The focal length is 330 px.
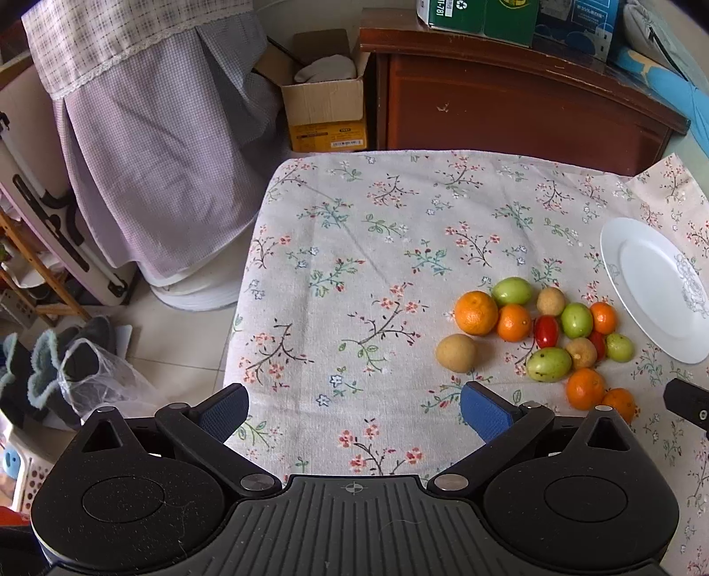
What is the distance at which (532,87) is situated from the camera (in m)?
0.287

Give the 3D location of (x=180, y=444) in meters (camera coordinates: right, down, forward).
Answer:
(-0.046, 0.036, 0.072)

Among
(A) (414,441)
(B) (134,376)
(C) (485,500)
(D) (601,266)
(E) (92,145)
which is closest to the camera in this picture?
(C) (485,500)

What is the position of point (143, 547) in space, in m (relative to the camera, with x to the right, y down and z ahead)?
(-0.036, 0.041, 0.036)

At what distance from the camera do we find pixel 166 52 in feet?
0.925

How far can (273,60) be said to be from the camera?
485 mm

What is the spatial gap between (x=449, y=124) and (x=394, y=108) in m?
0.071

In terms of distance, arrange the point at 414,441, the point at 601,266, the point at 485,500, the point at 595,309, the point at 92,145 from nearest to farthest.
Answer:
the point at 485,500
the point at 414,441
the point at 595,309
the point at 601,266
the point at 92,145

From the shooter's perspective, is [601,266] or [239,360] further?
[601,266]

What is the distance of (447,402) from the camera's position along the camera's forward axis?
0.219 metres

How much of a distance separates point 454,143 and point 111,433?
43.5 centimetres

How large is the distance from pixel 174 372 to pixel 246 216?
1.135 feet

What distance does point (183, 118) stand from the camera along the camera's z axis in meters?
0.366

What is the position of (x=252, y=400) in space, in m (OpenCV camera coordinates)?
(-0.072, 0.067, 0.218)

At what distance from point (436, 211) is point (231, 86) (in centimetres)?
34.3

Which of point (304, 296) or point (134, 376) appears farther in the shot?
point (134, 376)

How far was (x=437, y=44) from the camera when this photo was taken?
0.253 metres

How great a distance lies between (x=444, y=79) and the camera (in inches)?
11.78

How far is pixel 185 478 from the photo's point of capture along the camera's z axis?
2.22 inches

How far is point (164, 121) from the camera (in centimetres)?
35.6

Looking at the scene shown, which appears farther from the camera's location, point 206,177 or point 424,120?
point 206,177

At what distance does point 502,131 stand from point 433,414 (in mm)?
352

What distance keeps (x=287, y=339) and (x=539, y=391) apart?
198mm
